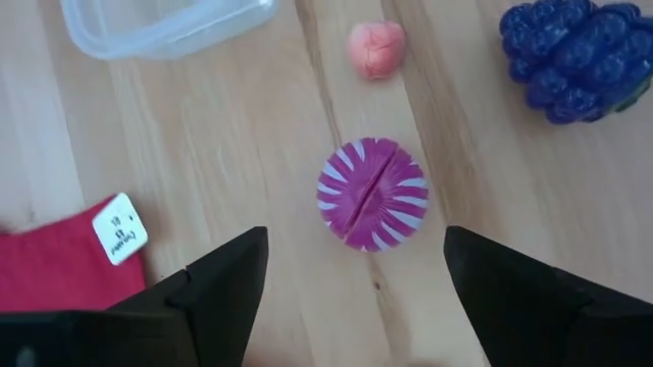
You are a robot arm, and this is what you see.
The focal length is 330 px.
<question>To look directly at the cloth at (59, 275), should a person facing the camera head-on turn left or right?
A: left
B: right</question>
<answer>B: right</answer>
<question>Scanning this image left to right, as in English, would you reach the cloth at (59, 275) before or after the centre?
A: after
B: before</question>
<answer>B: before</answer>
